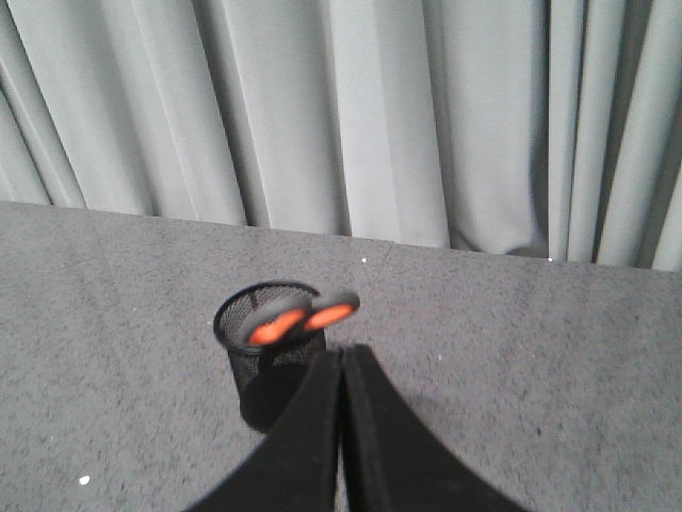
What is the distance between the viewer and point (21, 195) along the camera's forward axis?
846 millimetres

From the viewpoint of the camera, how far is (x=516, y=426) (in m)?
0.41

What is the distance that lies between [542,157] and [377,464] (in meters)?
0.58

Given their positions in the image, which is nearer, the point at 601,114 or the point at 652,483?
the point at 652,483

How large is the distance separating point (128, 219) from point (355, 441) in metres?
0.77

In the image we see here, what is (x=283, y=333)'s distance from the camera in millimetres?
335

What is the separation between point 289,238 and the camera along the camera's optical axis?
27.32 inches

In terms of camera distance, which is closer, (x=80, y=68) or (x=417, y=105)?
(x=417, y=105)

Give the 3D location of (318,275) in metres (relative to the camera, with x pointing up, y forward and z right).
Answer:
(-0.036, 0.614, -0.032)

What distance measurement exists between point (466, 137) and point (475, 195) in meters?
0.08

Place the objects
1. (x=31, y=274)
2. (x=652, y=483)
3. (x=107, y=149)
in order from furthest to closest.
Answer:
(x=107, y=149)
(x=31, y=274)
(x=652, y=483)

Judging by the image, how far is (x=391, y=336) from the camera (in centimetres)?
51.4

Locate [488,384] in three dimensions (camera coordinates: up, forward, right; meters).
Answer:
(-0.121, 0.454, 0.124)

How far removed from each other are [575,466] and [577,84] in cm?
34.8

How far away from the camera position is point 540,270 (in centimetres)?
58.7

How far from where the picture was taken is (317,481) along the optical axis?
6.6cm

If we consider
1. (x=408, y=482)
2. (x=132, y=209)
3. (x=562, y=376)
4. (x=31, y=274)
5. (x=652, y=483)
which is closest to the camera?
(x=408, y=482)

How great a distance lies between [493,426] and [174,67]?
1.729 feet

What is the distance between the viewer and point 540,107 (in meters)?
0.55

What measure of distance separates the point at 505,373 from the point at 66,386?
0.40m

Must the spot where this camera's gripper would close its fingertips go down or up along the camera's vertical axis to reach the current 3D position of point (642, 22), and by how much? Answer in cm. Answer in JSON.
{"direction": "up", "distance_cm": 23.3}

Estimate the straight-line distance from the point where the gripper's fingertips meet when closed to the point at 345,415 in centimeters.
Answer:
2.7

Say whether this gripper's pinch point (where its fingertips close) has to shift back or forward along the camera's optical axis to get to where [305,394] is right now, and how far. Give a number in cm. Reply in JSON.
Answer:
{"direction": "back", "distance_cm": 2.7}

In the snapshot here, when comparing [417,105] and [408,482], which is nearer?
[408,482]

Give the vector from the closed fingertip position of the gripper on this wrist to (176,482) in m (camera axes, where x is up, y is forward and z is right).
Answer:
(-0.146, 0.277, -0.127)

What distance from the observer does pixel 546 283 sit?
0.57m

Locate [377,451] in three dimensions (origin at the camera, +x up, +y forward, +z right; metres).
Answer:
(-0.029, 0.073, 0.005)
